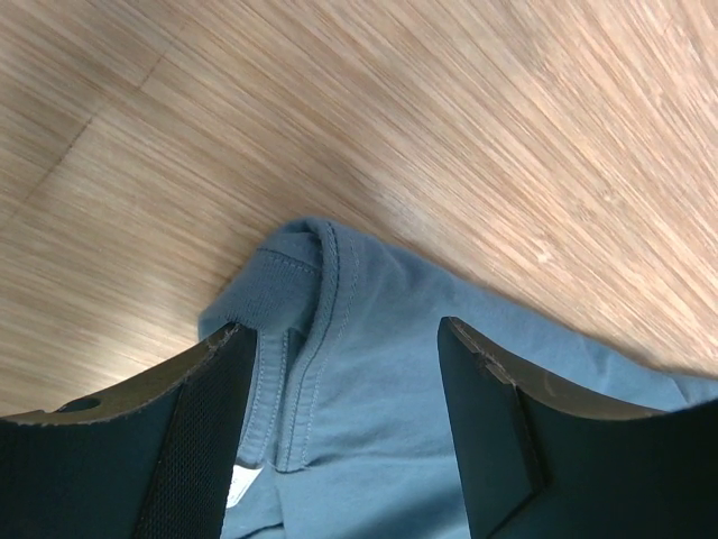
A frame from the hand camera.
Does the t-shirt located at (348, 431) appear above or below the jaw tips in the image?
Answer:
Below
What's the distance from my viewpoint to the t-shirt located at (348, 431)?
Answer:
Approximately 184 mm
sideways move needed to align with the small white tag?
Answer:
Left: 45 mm
